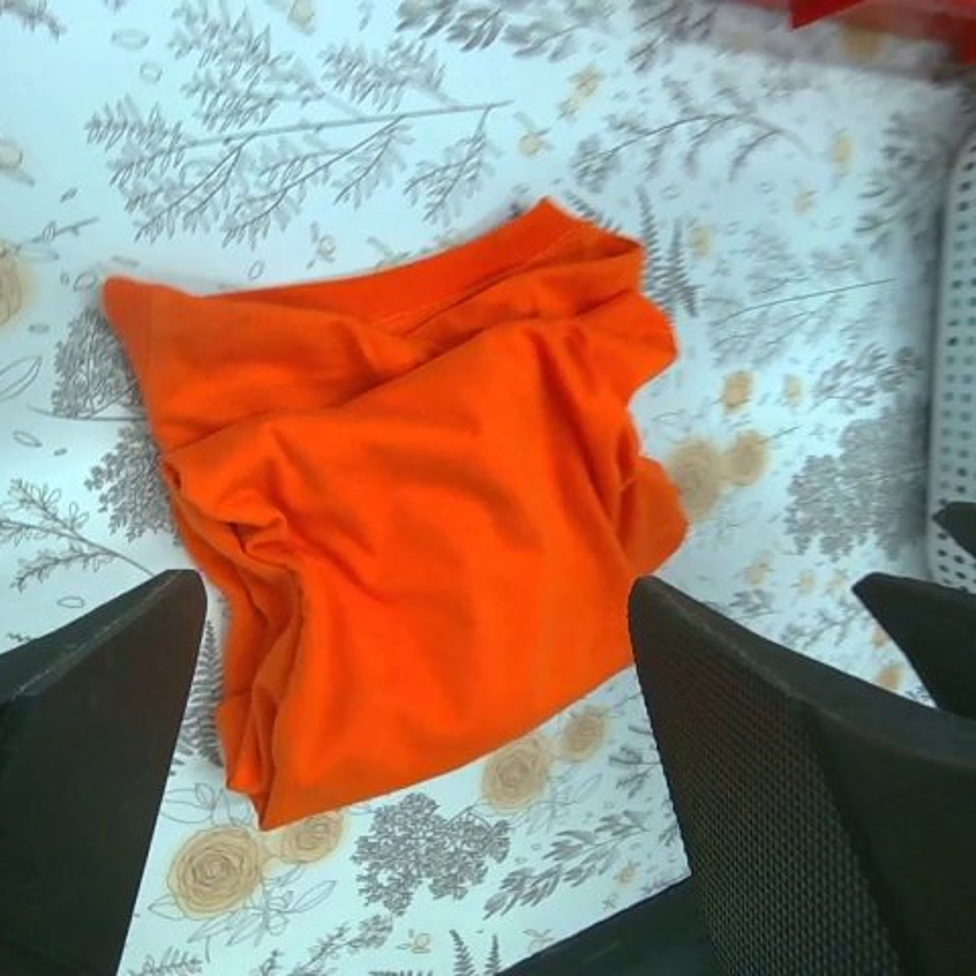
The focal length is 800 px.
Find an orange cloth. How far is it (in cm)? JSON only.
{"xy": [421, 503], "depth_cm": 29.0}
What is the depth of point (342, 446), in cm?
27.0
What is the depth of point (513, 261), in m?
0.332
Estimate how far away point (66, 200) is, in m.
0.262
